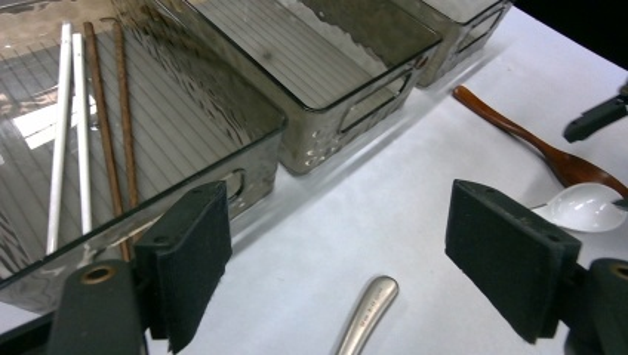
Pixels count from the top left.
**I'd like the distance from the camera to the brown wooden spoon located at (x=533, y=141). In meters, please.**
0.311 meters

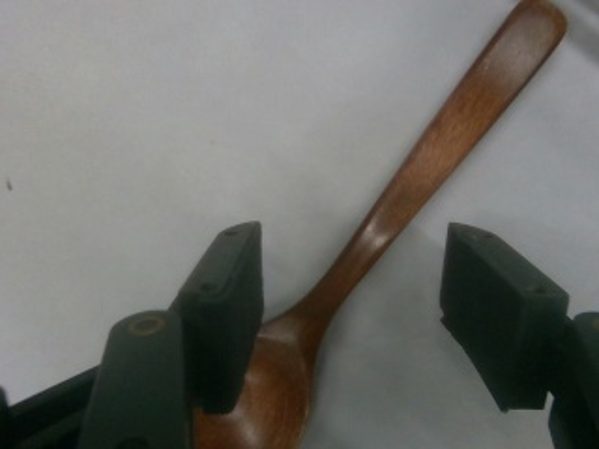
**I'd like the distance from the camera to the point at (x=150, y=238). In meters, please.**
0.128 meters

